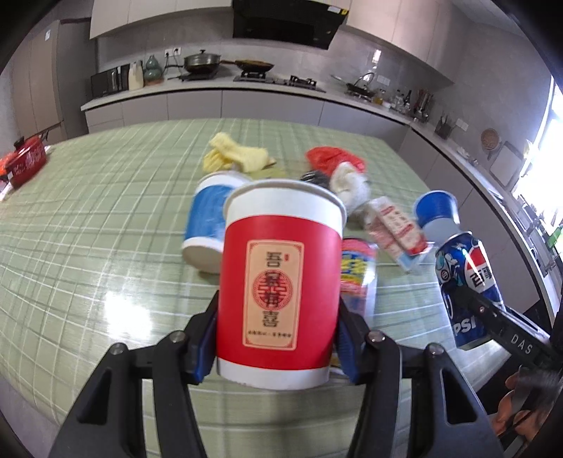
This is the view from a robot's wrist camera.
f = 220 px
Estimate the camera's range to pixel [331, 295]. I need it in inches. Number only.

3.4

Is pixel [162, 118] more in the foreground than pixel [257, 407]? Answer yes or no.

No

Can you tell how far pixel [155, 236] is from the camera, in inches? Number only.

8.8

